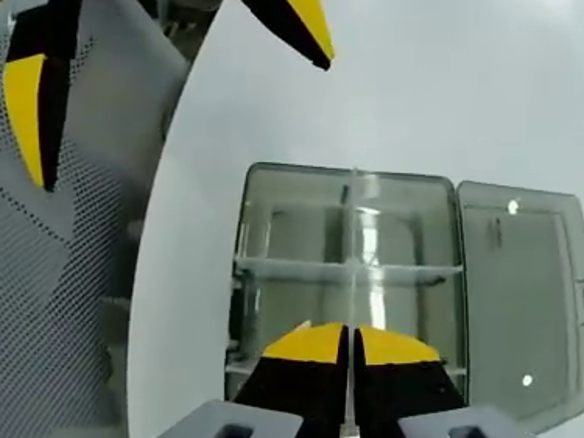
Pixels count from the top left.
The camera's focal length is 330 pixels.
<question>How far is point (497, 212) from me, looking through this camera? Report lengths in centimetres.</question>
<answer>18.0 centimetres.</answer>
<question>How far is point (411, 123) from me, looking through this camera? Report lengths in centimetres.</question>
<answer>23.5 centimetres.</answer>
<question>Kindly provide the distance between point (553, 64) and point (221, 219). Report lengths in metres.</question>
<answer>0.392 metres.</answer>
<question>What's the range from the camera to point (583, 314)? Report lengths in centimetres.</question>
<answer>15.2 centimetres.</answer>
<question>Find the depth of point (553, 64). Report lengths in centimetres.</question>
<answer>26.2 centimetres.</answer>
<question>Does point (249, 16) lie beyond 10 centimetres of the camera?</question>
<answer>Yes.</answer>
